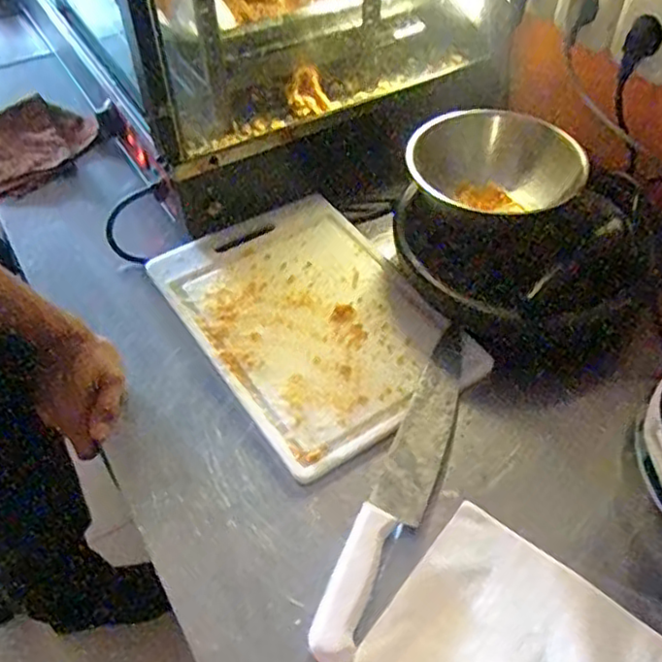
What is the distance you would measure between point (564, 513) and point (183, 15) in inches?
23.36

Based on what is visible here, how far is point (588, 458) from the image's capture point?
0.637 meters

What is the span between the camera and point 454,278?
72.7cm

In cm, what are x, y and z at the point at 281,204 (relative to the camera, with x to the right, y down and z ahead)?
(-6.2, -15.7, 82.4)

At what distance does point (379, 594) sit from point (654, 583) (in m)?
0.227

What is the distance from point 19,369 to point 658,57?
2.282 ft

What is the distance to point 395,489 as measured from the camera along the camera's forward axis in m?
0.600

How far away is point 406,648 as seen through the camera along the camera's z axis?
1.680ft

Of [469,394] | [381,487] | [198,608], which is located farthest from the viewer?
[469,394]

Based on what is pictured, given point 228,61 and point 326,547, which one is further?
point 228,61

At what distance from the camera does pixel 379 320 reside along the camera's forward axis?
2.359 ft

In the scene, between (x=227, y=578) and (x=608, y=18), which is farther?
(x=608, y=18)

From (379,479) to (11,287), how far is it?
14.57 inches

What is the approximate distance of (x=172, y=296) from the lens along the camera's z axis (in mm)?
743

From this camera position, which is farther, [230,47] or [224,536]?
[230,47]

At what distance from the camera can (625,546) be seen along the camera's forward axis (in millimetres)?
571

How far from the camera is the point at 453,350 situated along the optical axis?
695 millimetres

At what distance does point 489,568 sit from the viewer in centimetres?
55.3

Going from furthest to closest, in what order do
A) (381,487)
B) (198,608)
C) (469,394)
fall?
1. (469,394)
2. (381,487)
3. (198,608)

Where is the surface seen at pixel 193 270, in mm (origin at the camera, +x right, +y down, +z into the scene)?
(-158, -70, 766)

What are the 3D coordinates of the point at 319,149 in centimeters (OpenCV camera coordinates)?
(-1.4, -21.9, 80.7)

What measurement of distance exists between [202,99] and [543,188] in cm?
38.3

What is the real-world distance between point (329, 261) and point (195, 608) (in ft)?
1.313
